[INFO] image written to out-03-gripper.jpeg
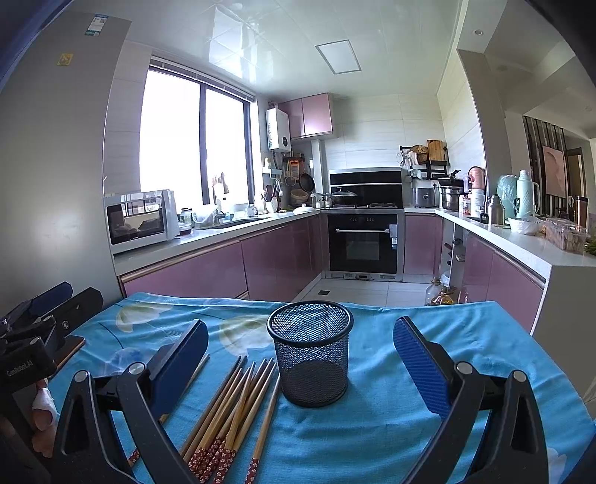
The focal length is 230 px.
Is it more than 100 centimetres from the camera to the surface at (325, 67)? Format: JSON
{"estimate": true}
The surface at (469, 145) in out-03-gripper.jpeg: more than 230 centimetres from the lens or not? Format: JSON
{"estimate": false}
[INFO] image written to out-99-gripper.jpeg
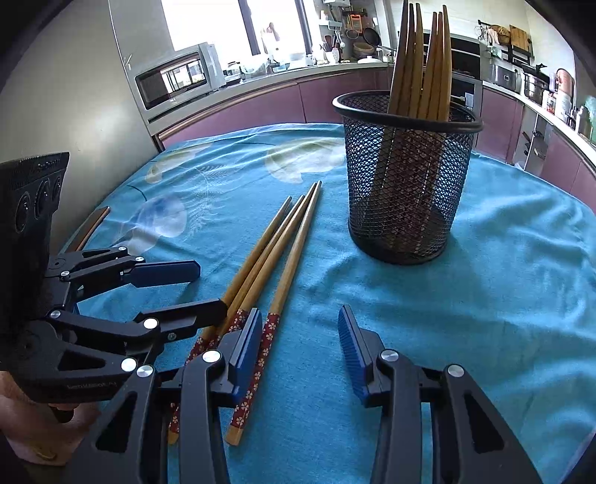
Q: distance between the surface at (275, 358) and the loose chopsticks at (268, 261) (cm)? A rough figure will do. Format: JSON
{"estimate_cm": 6}
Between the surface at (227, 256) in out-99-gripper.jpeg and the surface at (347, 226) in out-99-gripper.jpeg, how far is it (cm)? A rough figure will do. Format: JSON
{"estimate_cm": 9}
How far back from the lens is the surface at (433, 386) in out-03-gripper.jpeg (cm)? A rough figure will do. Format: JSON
{"estimate_cm": 7}
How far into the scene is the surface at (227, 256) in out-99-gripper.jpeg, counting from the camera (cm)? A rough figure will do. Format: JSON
{"estimate_cm": 17}
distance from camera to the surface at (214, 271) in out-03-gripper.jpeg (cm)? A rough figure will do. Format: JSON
{"estimate_cm": 103}
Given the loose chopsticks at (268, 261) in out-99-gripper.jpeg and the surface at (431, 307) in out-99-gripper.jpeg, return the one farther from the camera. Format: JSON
{"estimate": "loose chopsticks at (268, 261) in out-99-gripper.jpeg"}
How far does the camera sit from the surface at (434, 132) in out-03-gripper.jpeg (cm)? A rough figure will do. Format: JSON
{"estimate_cm": 207}
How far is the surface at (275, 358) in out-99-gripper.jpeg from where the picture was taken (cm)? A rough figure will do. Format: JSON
{"estimate_cm": 11}
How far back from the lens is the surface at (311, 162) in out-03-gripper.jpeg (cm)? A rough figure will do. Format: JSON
{"estimate_cm": 275}
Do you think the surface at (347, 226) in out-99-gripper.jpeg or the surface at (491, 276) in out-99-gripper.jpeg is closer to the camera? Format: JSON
{"estimate": "surface at (491, 276) in out-99-gripper.jpeg"}
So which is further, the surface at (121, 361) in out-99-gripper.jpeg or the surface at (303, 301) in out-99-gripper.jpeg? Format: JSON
{"estimate": "surface at (303, 301) in out-99-gripper.jpeg"}
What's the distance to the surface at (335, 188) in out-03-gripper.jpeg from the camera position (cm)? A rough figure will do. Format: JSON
{"estimate_cm": 265}
